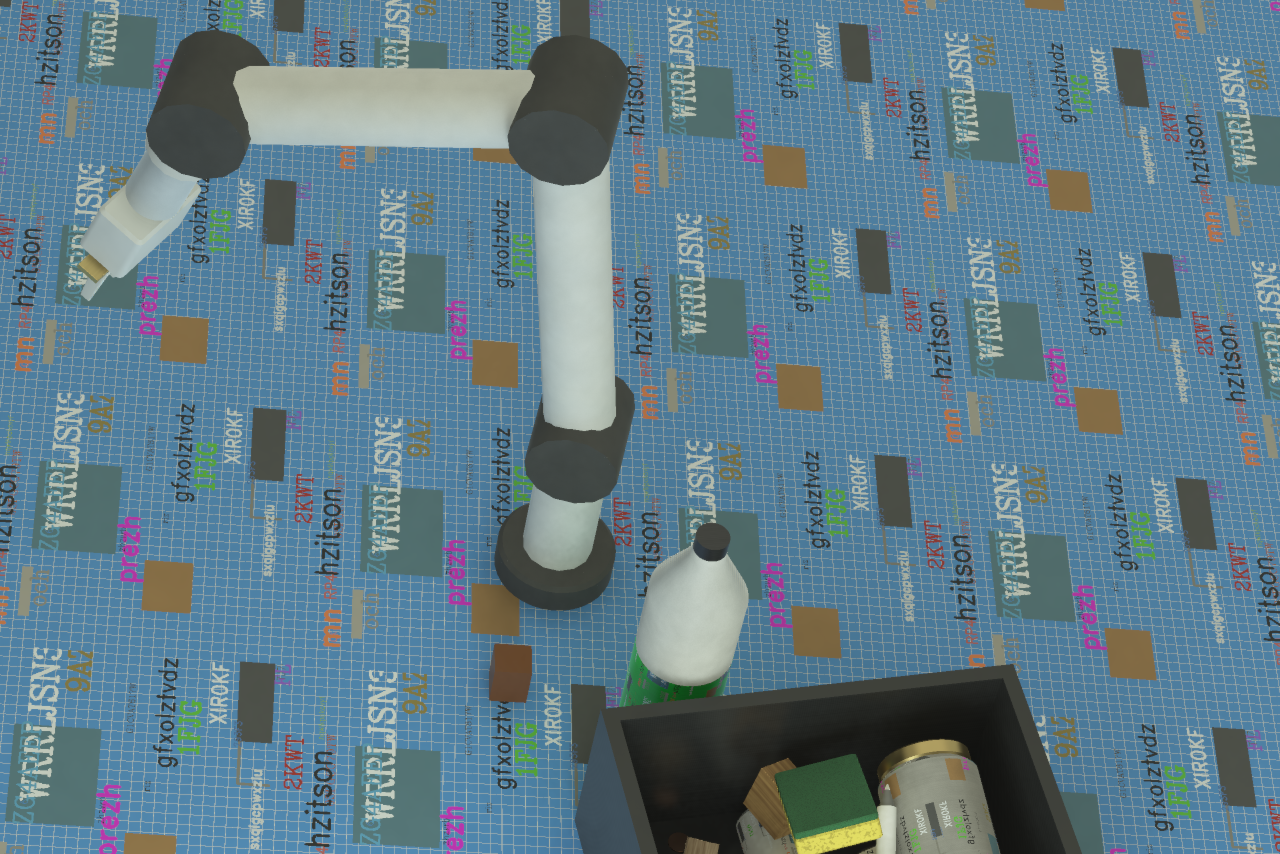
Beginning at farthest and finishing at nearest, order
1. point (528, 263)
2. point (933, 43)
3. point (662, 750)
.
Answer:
point (933, 43), point (528, 263), point (662, 750)

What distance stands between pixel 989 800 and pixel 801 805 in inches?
9.75

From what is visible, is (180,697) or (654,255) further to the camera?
(654,255)

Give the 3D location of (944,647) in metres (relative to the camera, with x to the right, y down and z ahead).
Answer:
(0.288, 0.208, 3.683)

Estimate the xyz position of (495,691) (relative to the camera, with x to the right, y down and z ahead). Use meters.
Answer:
(-0.132, 0.241, 3.555)

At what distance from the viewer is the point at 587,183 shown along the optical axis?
128.16 inches

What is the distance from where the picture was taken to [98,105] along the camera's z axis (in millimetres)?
3977

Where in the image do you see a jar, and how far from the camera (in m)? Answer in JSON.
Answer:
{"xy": [937, 799], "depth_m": 3.357}

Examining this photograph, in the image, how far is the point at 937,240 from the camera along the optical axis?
4.028 metres

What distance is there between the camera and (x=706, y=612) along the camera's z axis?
10.988 ft

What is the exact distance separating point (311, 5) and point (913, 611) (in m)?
0.960

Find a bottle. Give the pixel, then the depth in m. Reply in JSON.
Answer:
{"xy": [688, 624], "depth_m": 3.353}

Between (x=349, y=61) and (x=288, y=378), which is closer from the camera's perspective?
(x=288, y=378)

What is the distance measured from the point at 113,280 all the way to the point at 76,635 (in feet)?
1.434

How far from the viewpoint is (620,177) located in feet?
13.188

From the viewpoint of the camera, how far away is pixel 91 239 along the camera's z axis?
3.385 m

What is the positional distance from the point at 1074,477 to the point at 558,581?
55.9 cm

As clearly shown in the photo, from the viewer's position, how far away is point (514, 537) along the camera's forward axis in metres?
3.648

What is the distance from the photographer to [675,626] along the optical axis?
11.014 ft
